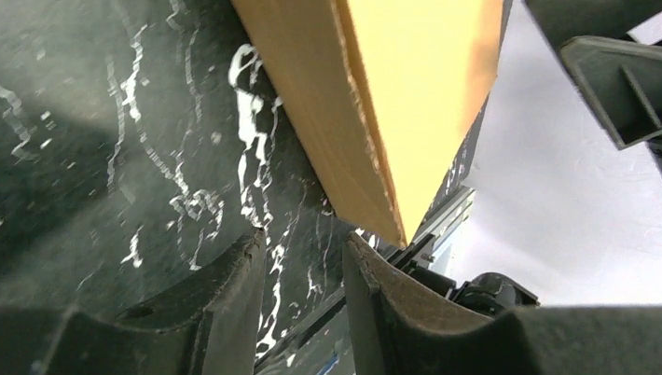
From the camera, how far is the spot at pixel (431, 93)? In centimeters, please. 23.6 centimeters
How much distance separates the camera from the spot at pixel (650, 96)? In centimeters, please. 26.4 centimeters
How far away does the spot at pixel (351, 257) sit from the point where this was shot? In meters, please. 0.118 meters
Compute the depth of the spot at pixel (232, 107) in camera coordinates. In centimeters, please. 19.3 centimeters
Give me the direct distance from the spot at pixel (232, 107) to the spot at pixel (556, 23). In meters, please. 0.279 meters
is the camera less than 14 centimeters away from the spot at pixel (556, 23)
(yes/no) No
